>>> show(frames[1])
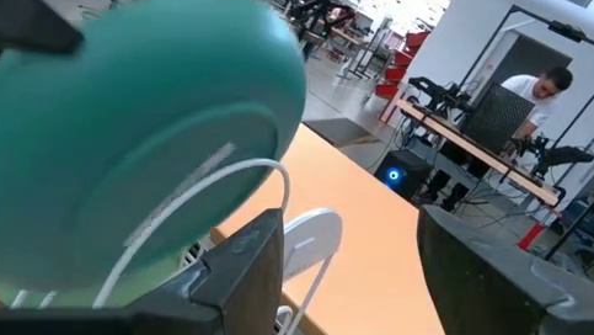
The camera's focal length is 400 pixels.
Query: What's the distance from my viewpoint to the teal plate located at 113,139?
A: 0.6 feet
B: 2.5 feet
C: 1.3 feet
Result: A
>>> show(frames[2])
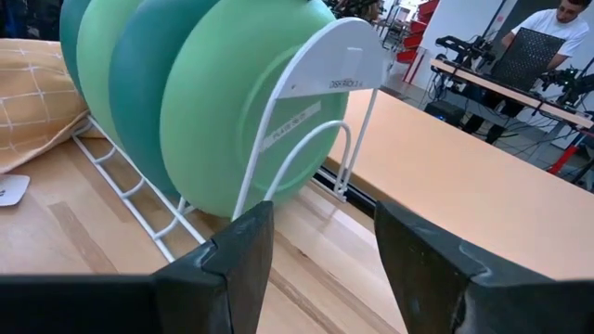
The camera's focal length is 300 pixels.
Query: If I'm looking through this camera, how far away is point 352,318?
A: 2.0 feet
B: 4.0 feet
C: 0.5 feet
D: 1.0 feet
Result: D
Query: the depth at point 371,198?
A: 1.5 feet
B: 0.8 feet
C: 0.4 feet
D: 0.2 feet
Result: A
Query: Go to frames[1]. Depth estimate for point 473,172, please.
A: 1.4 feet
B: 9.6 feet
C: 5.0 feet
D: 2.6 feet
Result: B
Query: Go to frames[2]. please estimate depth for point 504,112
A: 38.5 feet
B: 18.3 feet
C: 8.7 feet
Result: C
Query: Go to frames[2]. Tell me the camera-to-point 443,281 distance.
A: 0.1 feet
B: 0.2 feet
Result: B
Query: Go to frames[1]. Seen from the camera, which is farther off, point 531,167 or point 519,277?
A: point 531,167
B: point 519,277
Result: A
